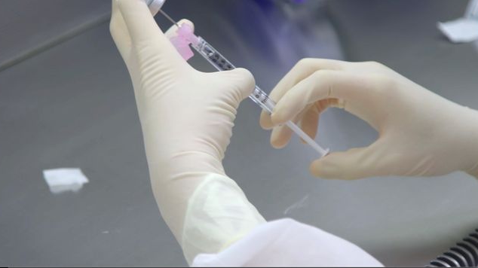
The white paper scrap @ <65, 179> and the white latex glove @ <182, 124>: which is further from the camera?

The white paper scrap, by depth.

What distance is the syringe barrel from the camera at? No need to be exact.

The syringe barrel sits about 0.82 meters away.

